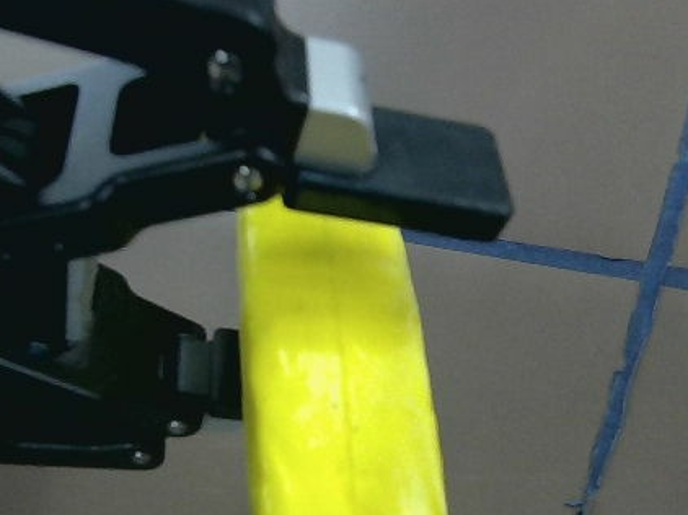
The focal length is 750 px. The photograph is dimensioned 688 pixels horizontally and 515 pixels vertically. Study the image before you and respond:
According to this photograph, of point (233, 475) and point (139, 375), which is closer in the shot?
point (139, 375)

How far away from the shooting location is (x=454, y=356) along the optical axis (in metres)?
0.379

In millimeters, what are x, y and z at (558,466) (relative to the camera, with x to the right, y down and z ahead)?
(94, 92, 338)

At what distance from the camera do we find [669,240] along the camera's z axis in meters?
0.360

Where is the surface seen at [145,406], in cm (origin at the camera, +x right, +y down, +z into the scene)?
(-4.5, 3.4, 16.6)

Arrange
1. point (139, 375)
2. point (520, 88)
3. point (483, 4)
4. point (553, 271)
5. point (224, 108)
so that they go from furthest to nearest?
1. point (483, 4)
2. point (520, 88)
3. point (553, 271)
4. point (139, 375)
5. point (224, 108)

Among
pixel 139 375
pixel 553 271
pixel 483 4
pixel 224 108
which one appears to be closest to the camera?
pixel 224 108

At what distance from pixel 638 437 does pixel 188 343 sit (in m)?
0.228

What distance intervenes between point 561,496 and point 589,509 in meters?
0.012

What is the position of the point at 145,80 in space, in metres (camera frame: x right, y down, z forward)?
(-0.035, -0.031, 0.132)

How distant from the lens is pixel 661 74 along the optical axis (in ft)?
1.301

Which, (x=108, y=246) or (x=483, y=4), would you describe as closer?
(x=108, y=246)

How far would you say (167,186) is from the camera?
126 mm

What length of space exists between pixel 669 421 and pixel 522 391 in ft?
0.203

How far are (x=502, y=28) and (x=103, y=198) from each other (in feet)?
1.214

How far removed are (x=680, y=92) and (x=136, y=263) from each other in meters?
0.334

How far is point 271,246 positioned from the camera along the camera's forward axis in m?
0.150

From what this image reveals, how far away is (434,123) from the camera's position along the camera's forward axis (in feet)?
0.460

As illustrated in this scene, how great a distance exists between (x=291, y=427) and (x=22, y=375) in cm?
6.2

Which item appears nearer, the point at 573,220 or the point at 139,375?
the point at 139,375

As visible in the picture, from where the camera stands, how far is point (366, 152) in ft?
0.412

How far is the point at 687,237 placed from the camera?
357mm

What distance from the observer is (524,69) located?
43.2cm
